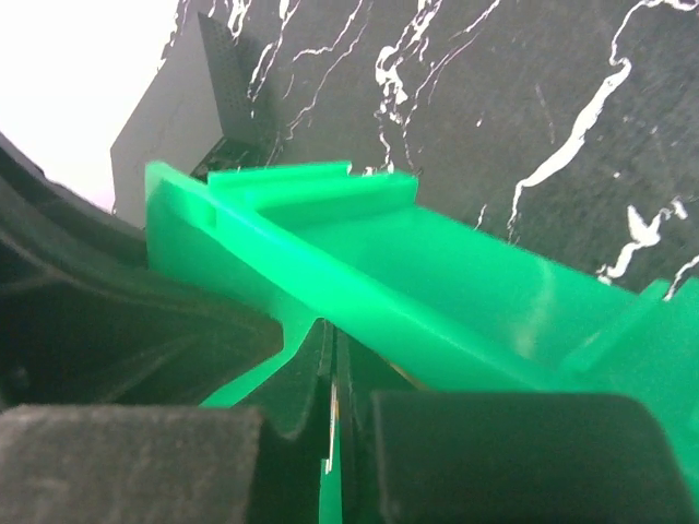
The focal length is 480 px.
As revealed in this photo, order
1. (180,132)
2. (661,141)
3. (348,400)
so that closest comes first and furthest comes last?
(348,400) → (661,141) → (180,132)

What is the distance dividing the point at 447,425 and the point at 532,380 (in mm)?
55

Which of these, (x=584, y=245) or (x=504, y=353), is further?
(x=584, y=245)

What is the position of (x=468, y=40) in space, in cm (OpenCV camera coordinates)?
(4.8, -8.9, 19.2)

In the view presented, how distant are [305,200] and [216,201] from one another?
0.93 inches

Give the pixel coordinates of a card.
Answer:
(333, 419)

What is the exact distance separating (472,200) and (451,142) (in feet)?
0.088

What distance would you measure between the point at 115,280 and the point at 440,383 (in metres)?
0.079

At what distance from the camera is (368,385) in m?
0.089

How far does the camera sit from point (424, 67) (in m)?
0.207

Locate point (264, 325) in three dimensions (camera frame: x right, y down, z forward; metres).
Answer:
(-0.026, 0.020, 0.145)

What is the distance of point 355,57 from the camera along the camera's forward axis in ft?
0.775

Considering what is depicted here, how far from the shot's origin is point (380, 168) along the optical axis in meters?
0.220

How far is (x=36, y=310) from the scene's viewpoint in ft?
0.329

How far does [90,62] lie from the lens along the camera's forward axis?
0.419 metres

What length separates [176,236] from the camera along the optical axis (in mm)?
138

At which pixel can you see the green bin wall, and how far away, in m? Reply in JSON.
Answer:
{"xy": [447, 273], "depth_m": 0.122}

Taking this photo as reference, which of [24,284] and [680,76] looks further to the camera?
[680,76]

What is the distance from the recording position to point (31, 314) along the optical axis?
10.0 cm
